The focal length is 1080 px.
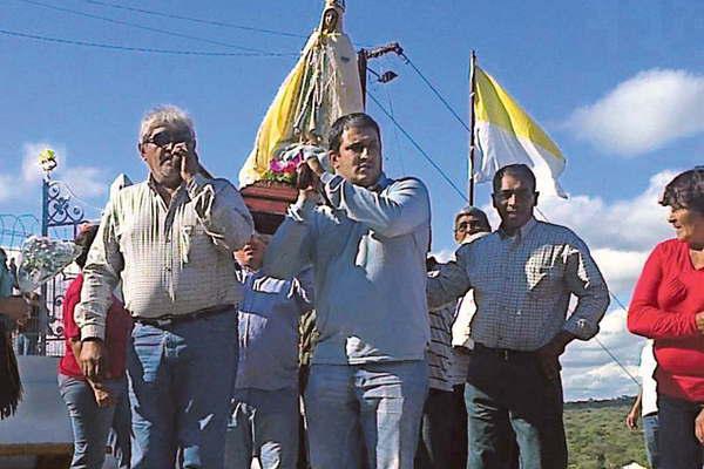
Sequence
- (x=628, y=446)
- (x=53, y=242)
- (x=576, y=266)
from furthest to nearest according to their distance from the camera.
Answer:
(x=628, y=446)
(x=53, y=242)
(x=576, y=266)

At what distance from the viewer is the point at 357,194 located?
366 centimetres

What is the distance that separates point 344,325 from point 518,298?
0.91 metres

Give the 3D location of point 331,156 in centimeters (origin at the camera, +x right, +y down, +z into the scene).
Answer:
(-7, -28, 394)

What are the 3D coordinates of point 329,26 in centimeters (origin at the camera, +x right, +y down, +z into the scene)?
(-22, -205, 1062)

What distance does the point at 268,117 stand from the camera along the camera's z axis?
1016 cm

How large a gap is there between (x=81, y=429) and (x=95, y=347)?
1.23 meters

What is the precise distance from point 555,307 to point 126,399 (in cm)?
235

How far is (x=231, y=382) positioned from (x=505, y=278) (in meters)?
1.24

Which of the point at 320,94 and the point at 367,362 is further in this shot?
the point at 320,94

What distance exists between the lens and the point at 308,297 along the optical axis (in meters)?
5.11

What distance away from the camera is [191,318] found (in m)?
3.71

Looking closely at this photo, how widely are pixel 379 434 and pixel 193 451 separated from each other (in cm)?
63

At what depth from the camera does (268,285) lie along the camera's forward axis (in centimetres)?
516

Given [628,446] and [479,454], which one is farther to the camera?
[628,446]

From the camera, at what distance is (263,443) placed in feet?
16.4

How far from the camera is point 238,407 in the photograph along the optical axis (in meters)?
4.98

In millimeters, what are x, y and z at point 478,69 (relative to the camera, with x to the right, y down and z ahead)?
(1503, -1965, 12891)

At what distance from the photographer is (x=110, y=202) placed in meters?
4.00

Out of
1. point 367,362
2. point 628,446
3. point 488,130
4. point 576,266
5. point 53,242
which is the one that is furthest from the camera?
point 488,130

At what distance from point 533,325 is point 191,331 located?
54.9 inches

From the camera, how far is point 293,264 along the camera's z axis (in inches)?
156

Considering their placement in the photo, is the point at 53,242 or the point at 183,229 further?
the point at 53,242
